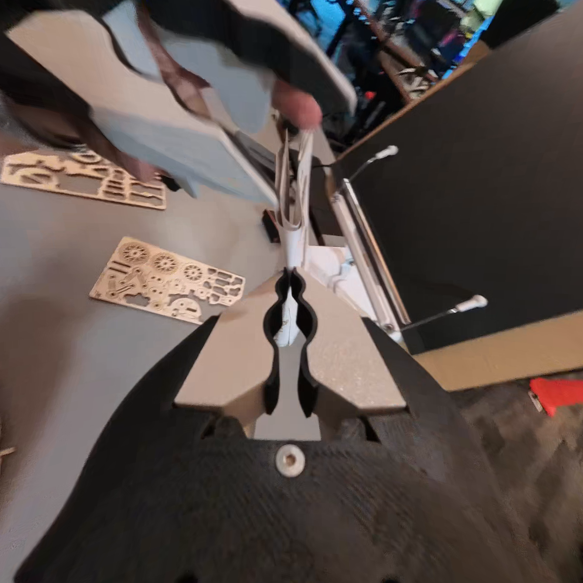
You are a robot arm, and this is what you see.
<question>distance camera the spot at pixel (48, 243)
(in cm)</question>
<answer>Around 27.5 cm.</answer>
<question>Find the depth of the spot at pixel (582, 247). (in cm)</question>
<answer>Depth: 21.5 cm.</answer>
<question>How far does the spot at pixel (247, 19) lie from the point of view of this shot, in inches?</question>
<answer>It's 3.5 in away.</answer>
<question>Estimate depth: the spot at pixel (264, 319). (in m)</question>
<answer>That's 0.094 m.</answer>
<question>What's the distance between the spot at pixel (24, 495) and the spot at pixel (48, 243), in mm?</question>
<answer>They're about 239 mm apart.</answer>
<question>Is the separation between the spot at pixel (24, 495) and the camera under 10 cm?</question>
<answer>no</answer>
